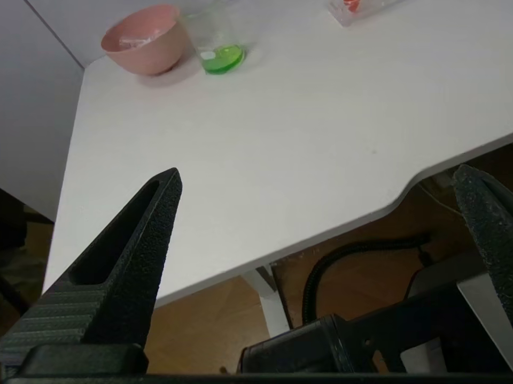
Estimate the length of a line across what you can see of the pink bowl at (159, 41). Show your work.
Actual size ≈ 12.5 cm
Edge pixels: (113, 60), (181, 26)
Size in the image = √((181 - 113)² + (60 - 26)²) = 76 px
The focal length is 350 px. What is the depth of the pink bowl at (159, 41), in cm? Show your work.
Distance from the camera = focal length · actual size / size in the image = 350 · 12.5 / 76 = 57.6 cm
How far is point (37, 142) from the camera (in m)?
0.845
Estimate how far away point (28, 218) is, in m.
1.277
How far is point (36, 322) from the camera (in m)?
0.066
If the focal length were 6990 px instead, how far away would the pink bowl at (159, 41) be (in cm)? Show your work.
Distance from the camera = focal length · actual size / size in the image = 6990 · 12.5 / 76 = 1149.7 cm
